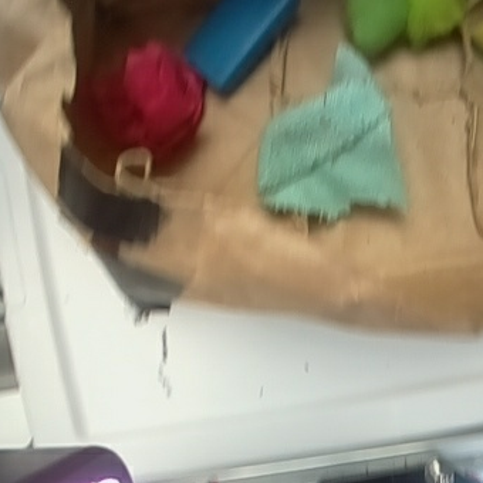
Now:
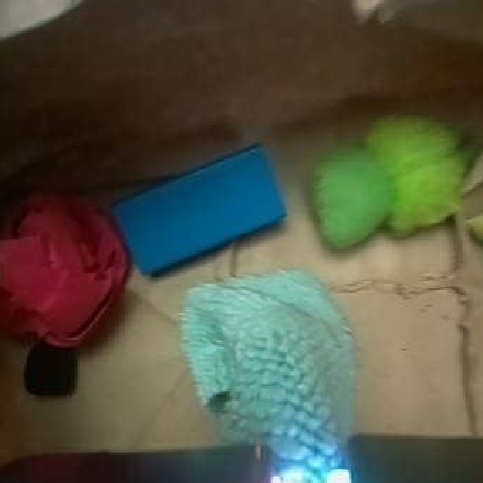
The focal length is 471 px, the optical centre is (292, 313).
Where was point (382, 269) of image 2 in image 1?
[403, 80]
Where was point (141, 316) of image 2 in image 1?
[212, 112]
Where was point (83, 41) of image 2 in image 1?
out of view
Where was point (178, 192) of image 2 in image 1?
[242, 7]
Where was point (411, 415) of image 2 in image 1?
[422, 197]
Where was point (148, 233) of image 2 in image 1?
[219, 40]
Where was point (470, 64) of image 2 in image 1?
out of view
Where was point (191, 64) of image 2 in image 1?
out of view
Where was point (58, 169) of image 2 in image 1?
out of view
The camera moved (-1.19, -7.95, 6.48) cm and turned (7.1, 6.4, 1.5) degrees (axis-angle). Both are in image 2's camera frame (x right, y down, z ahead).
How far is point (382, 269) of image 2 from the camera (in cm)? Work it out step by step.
Same point in image 1: (403, 80)
Lens distortion: too large to triangulate
Estimated depth ≈ 21.3 cm
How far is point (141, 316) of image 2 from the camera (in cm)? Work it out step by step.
Same point in image 1: (212, 112)
Lens distortion: small
Without the rotation = (212, 112) rotated by (-7.1, -6.4, -1.5) degrees = (157, 177)
Parallax in y = 177 − 316 = -139 px
Pixels from centre = 177 − 313 = -136 px
Depth = (focal length × move down − pixels from centre × move ahead) / parallax = (471 × (-7.95) − (-136) × 6.48) / (-139) = (-3744.45 − (-881.28)) / (-139) = -2863.17 / (-139) = 20.6 cm
